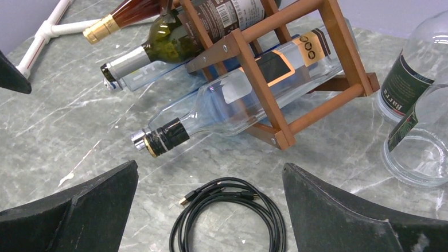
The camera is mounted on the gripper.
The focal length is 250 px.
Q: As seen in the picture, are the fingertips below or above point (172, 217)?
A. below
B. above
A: B
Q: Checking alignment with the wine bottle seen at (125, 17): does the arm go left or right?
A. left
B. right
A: A
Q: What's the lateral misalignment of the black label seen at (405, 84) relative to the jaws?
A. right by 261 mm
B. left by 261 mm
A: A
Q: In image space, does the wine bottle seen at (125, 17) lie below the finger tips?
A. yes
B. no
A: B
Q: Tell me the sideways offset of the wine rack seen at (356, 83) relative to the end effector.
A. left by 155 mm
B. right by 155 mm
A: B
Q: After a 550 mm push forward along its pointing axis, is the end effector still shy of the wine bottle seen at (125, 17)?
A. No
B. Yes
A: A
